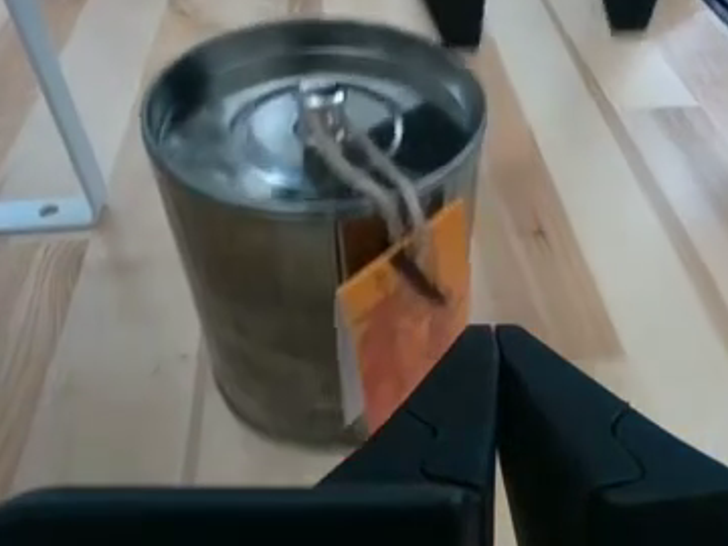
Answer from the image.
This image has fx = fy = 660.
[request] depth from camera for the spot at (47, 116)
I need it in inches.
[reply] I'd say 12.8 in.
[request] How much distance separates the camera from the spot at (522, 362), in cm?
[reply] Somewhere near 8.8 cm.
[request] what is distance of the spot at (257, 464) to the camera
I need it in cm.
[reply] Maybe 19.4 cm.
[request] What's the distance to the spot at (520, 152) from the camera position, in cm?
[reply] I'd estimate 29.0 cm.
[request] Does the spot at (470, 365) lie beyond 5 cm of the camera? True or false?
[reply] true
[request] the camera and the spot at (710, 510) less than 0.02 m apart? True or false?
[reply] false
